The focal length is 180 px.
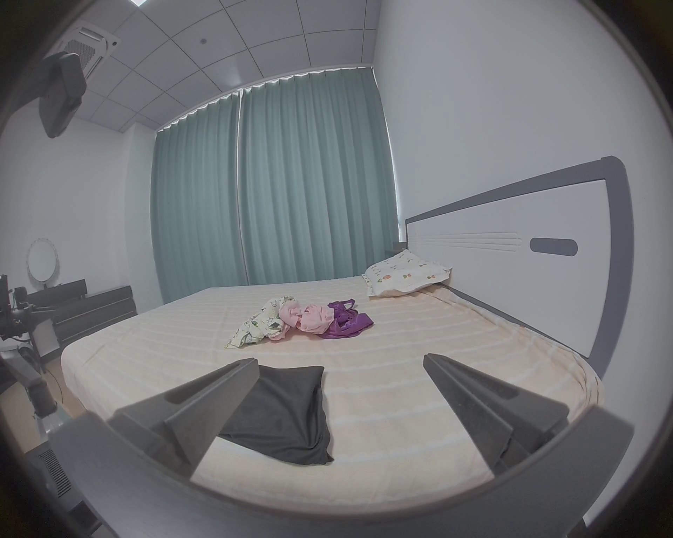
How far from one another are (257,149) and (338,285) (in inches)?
70.60

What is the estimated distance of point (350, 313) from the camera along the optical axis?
71.2 cm

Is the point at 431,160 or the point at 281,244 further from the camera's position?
the point at 281,244

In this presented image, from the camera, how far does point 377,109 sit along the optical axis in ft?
5.226

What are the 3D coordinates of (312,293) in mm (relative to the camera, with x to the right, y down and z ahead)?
(-153, 154, 1172)

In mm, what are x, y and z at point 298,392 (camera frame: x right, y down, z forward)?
(-76, 245, 317)

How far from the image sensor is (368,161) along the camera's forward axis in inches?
68.03

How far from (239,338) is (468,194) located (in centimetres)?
105.4

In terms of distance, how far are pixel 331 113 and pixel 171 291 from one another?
3127 millimetres

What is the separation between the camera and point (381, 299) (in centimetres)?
88.7

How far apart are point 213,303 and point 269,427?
3.566ft

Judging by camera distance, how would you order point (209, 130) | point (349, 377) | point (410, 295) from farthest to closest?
point (209, 130) → point (410, 295) → point (349, 377)

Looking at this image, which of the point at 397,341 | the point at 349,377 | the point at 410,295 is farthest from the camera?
the point at 410,295

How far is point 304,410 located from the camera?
27.4 centimetres

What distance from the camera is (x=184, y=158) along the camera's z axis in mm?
1755

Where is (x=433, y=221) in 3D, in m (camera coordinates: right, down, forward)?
(0.589, -0.289, 1.002)

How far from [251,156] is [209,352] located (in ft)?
6.777

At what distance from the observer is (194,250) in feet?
6.370

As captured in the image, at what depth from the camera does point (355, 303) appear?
0.885 meters

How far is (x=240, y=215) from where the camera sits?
72.94 inches

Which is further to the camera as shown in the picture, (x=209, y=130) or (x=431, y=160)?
(x=209, y=130)

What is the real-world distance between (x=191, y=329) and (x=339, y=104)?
8.028 feet
